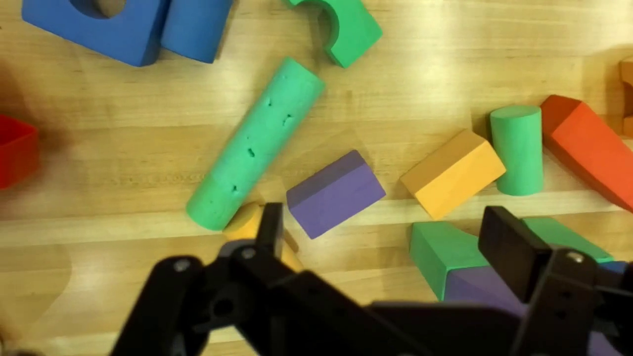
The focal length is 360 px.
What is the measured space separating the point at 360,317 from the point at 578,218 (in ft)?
1.31

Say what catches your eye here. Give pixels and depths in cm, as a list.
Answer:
- yellow-orange block (455,173): 30.1 cm
- long green cylinder (257,143): 27.5 cm
- purple block (336,195): 29.5 cm
- yellow-orange cylinder (246,220): 30.3 cm

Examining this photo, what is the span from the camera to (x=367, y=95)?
1.014ft

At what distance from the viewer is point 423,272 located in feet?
1.10

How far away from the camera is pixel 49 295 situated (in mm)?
342

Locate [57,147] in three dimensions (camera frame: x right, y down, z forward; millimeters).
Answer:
(-212, -25, 296)

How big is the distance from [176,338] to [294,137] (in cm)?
24.3

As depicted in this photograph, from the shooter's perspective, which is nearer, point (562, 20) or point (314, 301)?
point (314, 301)

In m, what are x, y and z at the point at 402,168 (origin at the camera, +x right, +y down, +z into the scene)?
(0.079, -0.009, 0.337)

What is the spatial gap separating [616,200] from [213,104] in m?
0.38

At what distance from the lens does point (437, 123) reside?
1.066ft

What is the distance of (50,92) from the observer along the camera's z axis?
0.922 ft

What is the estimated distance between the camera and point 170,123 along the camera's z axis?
299 millimetres

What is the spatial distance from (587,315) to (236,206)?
9.72 inches

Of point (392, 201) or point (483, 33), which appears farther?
point (392, 201)

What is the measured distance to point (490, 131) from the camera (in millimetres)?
334

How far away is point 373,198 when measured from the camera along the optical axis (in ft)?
0.98

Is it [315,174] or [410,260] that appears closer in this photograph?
[315,174]
